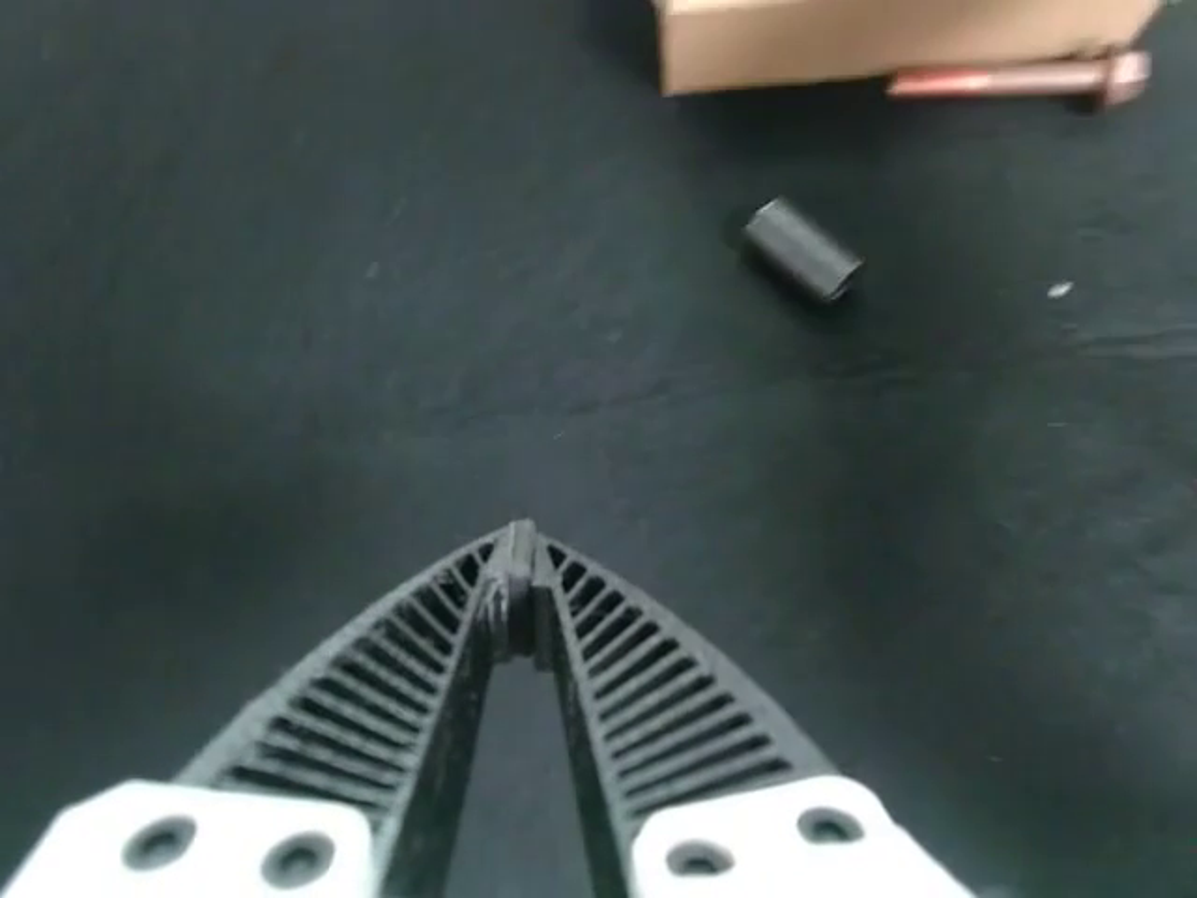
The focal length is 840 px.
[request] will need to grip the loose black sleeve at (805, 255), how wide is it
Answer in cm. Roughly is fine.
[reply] roughly 2 centimeters
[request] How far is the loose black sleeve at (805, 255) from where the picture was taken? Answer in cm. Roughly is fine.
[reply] roughly 26 centimeters
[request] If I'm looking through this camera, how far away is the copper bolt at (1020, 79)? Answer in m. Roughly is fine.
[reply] roughly 0.27 meters
